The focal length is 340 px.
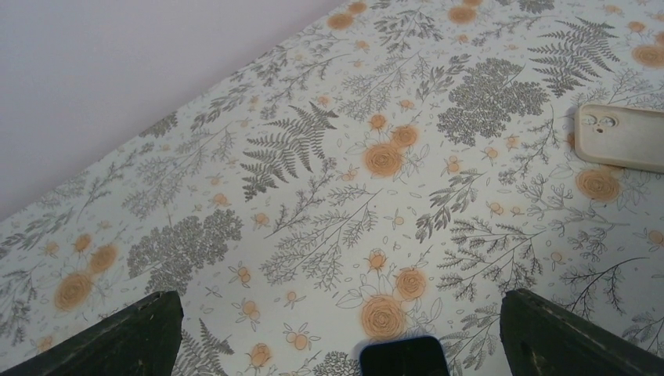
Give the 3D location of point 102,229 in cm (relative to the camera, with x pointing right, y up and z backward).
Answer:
(-26.9, -5.0, -39.1)

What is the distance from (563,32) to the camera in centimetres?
45.5

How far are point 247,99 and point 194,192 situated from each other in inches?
5.84

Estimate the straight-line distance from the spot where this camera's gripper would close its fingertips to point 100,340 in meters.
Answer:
0.056

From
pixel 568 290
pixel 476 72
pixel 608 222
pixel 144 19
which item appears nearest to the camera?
pixel 568 290

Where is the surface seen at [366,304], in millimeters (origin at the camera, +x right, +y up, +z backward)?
(31, -109, -315)

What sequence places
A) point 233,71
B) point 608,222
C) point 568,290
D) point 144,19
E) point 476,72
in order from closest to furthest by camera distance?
point 568,290
point 608,222
point 144,19
point 476,72
point 233,71

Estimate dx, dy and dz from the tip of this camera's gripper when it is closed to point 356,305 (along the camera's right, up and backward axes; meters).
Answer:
(0.020, -0.075, -0.220)

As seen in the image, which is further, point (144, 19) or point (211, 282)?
point (144, 19)

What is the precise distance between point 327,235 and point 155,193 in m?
0.219

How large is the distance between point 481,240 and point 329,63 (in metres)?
0.312

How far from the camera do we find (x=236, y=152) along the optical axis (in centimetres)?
42.2

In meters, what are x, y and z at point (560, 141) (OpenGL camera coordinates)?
(0.253, 0.051, -0.374)

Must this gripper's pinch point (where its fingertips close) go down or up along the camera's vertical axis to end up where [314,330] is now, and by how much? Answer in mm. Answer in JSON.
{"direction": "down", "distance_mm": 97}

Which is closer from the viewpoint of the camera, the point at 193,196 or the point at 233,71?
the point at 193,196

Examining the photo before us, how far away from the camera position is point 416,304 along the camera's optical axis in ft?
1.016

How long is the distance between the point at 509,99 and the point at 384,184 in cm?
19.3

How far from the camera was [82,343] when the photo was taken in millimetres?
63

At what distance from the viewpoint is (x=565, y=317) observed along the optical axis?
2.81 inches

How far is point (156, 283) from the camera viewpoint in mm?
350

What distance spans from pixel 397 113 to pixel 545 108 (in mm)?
173

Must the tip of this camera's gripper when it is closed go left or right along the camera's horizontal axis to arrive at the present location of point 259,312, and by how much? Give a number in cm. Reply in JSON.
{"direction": "left", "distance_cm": 7.2}

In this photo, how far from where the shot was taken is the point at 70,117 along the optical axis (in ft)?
1.315

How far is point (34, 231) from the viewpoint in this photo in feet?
1.315

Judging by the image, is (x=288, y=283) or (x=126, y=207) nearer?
(x=288, y=283)

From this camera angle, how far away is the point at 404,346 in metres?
0.284
